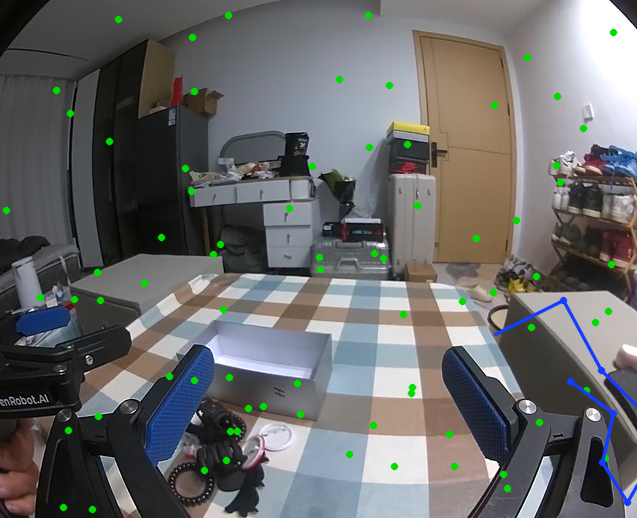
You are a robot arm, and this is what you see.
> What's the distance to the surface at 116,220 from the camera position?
2.13m
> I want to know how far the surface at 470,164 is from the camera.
1.96m
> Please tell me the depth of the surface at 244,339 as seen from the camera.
0.38m
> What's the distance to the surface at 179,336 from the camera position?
0.45m
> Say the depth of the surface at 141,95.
1.75m
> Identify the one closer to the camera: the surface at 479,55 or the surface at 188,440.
the surface at 188,440
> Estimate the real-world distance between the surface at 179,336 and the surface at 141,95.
2.47m
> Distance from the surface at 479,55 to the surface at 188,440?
2.94m
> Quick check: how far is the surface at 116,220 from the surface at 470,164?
3.30m
